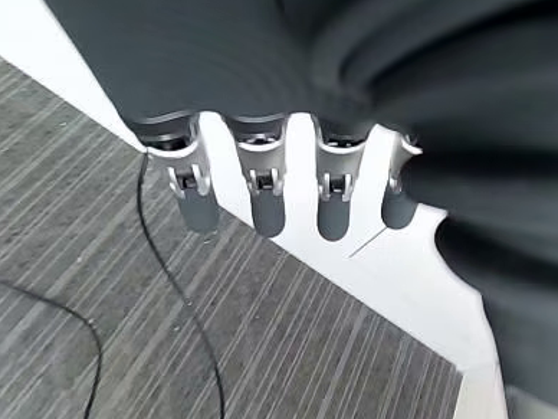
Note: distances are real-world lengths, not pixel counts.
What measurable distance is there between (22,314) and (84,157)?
0.880 ft

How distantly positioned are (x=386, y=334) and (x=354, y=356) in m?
0.08

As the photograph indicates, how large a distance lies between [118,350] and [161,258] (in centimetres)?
15.9

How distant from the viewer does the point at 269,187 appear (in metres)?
0.19

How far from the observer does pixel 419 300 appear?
2.697ft

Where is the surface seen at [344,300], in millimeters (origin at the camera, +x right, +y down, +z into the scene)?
(122, 170, 820)

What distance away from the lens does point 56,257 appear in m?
0.71

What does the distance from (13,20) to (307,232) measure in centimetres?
55.2

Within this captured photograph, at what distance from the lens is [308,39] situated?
72mm

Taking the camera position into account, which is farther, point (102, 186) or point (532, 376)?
point (102, 186)

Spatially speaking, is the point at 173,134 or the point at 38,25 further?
the point at 38,25

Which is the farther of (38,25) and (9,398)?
(38,25)

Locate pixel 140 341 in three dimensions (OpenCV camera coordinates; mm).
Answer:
(-207, 200, 683)

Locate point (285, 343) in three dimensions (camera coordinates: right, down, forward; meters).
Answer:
(0.010, 0.229, 0.747)

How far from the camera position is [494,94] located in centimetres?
5.6

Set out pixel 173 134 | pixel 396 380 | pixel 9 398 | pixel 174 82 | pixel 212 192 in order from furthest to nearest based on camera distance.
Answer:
pixel 396 380 > pixel 9 398 > pixel 212 192 > pixel 173 134 > pixel 174 82

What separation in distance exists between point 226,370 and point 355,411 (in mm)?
235

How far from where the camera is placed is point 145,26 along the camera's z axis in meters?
0.08

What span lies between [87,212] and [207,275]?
0.668 ft

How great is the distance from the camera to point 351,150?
0.15 metres

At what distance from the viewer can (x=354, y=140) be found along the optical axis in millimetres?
151

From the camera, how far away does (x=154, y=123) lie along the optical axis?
108mm

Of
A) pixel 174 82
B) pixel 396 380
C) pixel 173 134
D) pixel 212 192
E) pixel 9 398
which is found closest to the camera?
pixel 174 82
